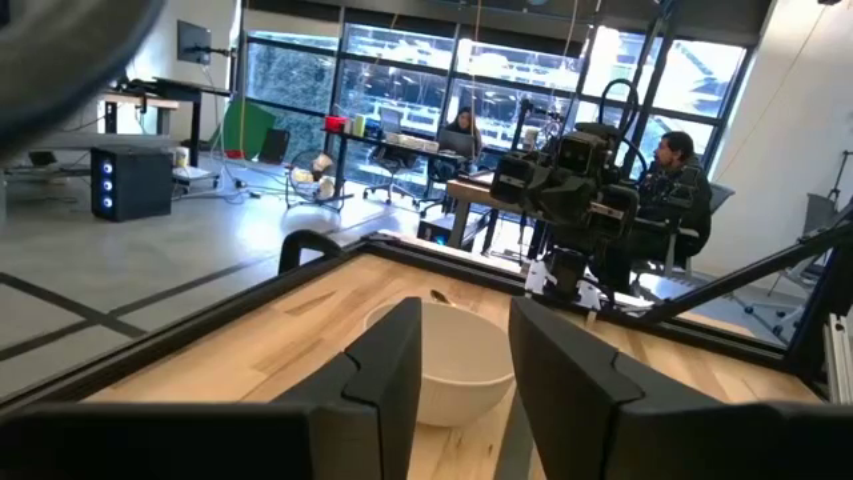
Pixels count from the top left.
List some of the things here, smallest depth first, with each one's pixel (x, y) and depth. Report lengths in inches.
1. white bowl: [467, 362]; 18.0 in
2. black computer tower: [128, 183]; 124.3 in
3. black office chair: [673, 266]; 126.6 in
4. black desk: [165, 88]; 143.5 in
5. black monitor: [193, 42]; 158.0 in
6. red object: [332, 123]; 181.2 in
7. laptop: [391, 120]; 185.5 in
8. black office chair: [395, 160]; 189.0 in

